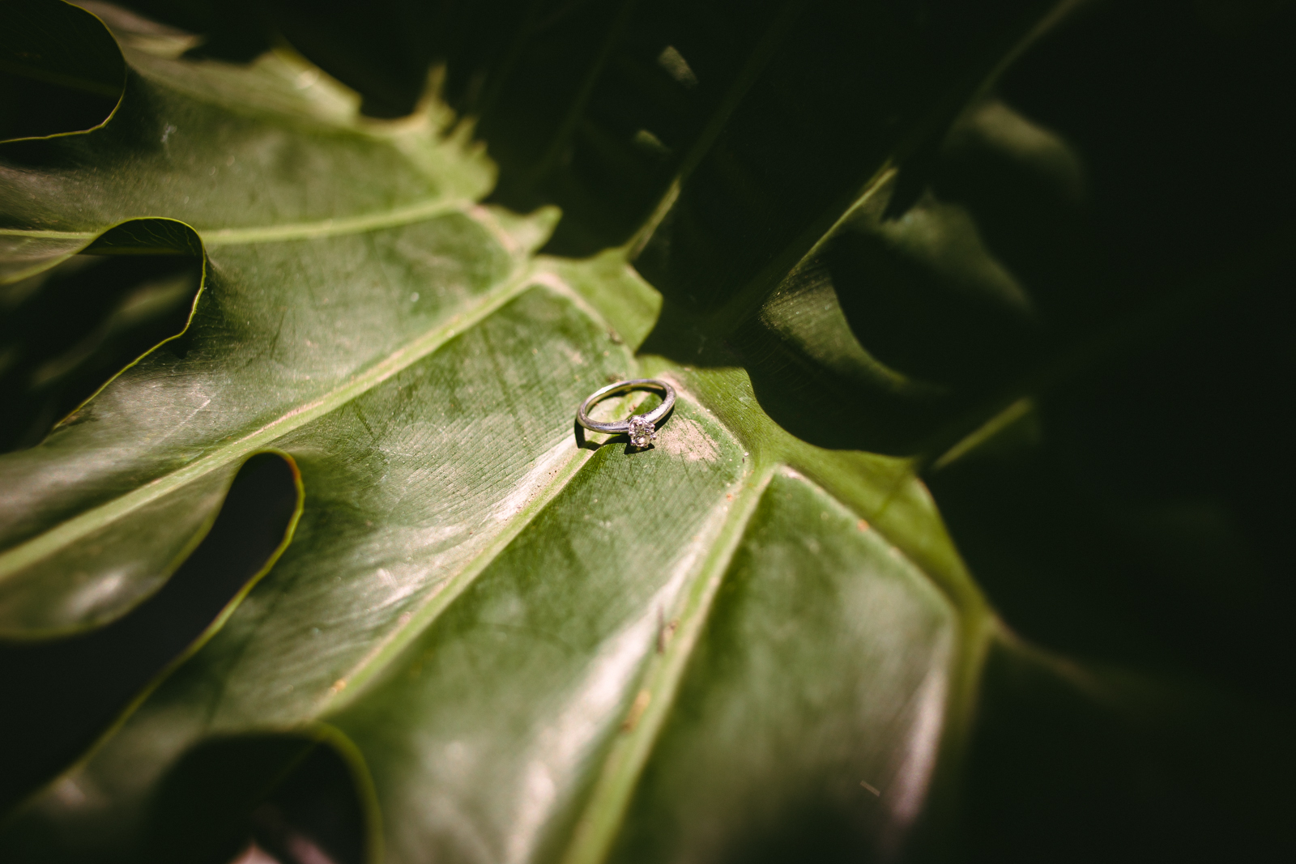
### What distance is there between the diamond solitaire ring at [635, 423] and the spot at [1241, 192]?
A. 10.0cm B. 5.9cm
A. 10.0cm

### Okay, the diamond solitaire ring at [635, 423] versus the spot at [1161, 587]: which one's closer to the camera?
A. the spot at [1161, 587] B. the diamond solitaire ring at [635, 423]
A. the spot at [1161, 587]

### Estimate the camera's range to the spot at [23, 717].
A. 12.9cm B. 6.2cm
A. 12.9cm

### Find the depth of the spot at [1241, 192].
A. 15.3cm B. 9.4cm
B. 9.4cm

